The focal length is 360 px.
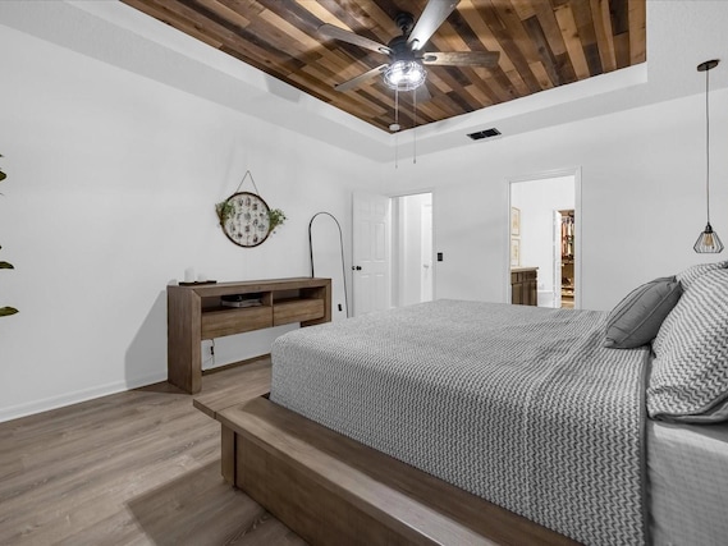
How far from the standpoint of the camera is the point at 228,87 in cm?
315

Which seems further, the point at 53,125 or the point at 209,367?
the point at 209,367

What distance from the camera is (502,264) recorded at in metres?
4.31

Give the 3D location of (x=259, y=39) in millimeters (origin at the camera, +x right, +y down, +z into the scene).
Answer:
(-782, -1748, 2714)

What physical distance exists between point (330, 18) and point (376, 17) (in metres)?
0.32

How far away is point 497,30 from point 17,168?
341 centimetres

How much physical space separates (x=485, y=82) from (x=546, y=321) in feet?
7.98

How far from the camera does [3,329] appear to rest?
235 centimetres

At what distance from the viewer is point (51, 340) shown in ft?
8.33

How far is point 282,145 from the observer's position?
406cm

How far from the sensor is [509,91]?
3564 millimetres

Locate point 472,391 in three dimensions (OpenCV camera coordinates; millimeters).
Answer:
(325, 355, 1074)

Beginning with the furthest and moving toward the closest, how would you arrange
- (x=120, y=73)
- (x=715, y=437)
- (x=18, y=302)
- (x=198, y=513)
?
(x=120, y=73), (x=18, y=302), (x=198, y=513), (x=715, y=437)

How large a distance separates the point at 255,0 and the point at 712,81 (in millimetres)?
3625

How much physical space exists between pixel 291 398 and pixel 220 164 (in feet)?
8.82

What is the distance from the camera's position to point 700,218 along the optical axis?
3203mm

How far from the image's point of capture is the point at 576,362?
1255 mm

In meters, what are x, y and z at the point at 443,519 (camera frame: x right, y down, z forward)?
(0.21, 0.66, 0.96)

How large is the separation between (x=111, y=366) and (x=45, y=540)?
5.43 feet

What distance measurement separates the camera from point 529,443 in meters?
0.95

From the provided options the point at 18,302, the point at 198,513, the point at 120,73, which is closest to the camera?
the point at 198,513

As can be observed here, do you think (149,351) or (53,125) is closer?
(53,125)

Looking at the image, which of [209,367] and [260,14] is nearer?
[260,14]
